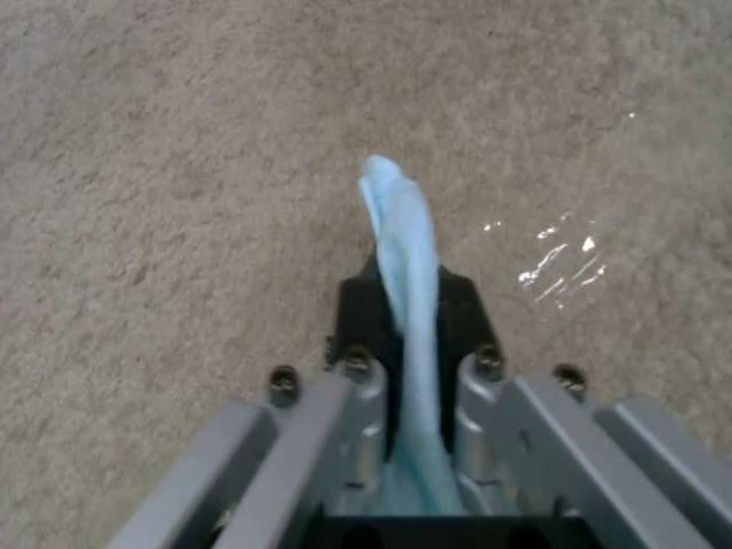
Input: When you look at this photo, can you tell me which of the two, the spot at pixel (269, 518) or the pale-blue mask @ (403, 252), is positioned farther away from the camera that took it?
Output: the pale-blue mask @ (403, 252)
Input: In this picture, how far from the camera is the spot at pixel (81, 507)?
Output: approximately 5.1 inches
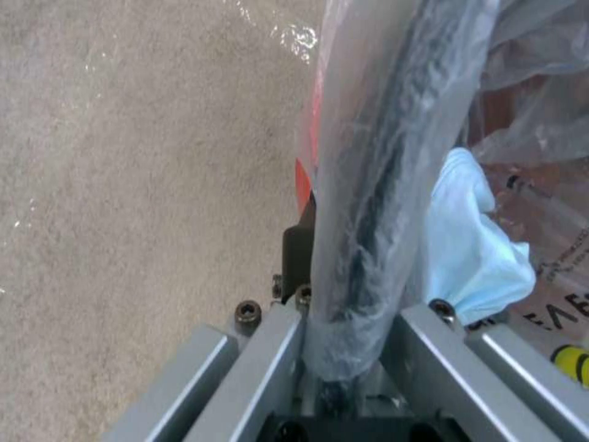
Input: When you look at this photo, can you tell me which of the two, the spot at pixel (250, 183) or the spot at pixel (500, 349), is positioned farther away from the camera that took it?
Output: the spot at pixel (250, 183)
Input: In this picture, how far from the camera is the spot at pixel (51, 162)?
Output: approximately 15.6 inches
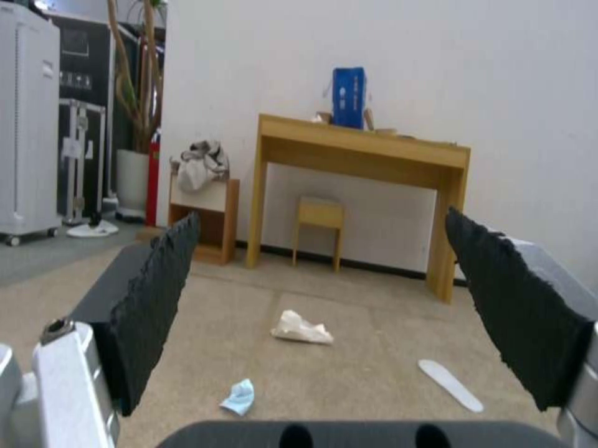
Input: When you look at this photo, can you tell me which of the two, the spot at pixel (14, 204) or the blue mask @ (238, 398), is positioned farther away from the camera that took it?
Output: the spot at pixel (14, 204)
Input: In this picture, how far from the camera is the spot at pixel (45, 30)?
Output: approximately 73.0 inches
